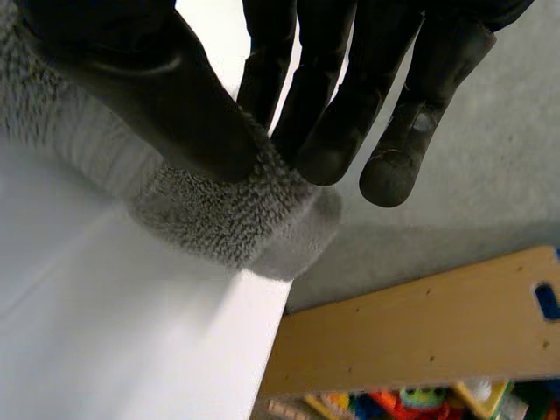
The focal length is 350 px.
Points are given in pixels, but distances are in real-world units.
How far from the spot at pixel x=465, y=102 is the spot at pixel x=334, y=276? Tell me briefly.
Close to 60.2 centimeters.
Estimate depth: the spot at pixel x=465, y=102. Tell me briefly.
About 63.8 centimeters from the camera.
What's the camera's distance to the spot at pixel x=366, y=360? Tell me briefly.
Close to 87.7 centimeters.
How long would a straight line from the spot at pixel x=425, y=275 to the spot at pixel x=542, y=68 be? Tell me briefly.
Around 55.1 centimeters.
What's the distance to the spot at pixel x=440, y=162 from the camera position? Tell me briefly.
Close to 72.1 centimeters.
